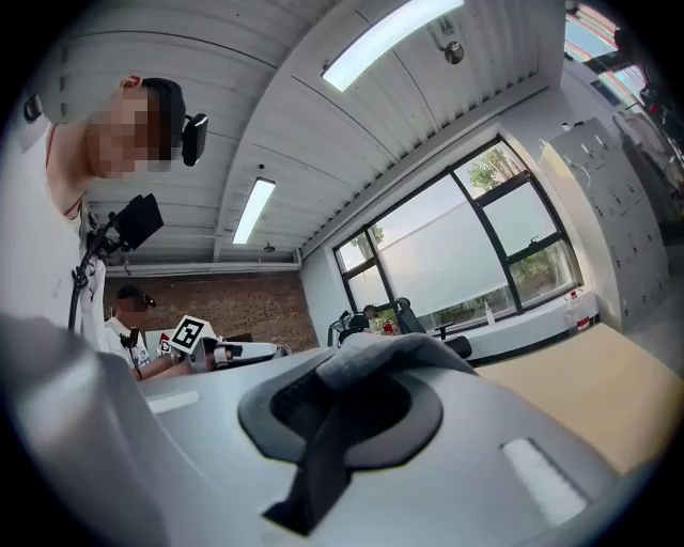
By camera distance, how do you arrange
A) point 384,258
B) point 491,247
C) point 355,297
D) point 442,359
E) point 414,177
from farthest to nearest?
point 355,297 → point 384,258 → point 414,177 → point 491,247 → point 442,359

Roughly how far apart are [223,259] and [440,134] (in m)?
4.115

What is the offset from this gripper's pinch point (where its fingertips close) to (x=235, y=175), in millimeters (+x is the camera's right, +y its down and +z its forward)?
(-1063, -945, 1113)

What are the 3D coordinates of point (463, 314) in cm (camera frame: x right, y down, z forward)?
(158.0, 62.3, 188.8)

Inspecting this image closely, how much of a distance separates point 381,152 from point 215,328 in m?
3.689

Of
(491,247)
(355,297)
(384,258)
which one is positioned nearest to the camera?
(491,247)

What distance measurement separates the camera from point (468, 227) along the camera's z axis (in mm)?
1783

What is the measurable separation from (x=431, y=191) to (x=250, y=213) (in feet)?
7.945

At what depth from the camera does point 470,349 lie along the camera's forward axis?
4.029 feet

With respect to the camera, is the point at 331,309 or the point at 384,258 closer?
the point at 384,258

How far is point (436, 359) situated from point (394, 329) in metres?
2.763

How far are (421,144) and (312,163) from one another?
1451mm

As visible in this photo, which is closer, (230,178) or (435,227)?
(230,178)

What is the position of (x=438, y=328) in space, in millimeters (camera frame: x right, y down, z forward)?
(1097, 718, 1733)

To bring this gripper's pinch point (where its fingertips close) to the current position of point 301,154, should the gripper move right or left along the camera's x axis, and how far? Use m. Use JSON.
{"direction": "left", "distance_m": 0.494}

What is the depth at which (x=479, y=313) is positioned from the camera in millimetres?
1742

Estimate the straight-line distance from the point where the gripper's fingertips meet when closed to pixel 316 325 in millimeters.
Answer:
3666

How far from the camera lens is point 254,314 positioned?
2.775 metres

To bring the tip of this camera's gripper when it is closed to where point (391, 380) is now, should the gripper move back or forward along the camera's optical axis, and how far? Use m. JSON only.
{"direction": "back", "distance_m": 0.026}

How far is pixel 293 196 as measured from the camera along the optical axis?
2.052m

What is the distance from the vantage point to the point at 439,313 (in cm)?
210.2

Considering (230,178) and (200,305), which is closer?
(230,178)

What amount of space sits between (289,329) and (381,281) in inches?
83.70

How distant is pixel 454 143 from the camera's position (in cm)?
150.7

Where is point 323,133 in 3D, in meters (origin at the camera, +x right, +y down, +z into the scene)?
(-0.250, -1.378, 1.328)

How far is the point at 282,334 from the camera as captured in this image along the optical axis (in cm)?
299.9

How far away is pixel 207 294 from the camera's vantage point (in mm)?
2296
